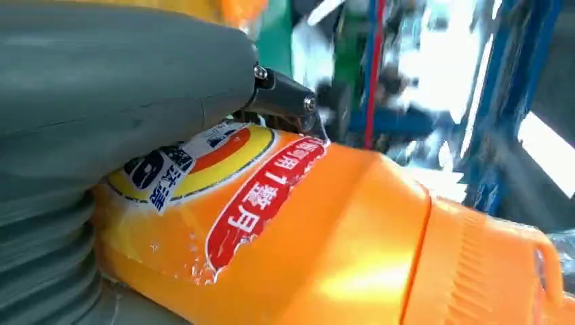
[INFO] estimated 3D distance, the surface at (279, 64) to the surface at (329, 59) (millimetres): 521
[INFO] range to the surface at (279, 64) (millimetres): 756
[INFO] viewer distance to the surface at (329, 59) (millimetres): 1208
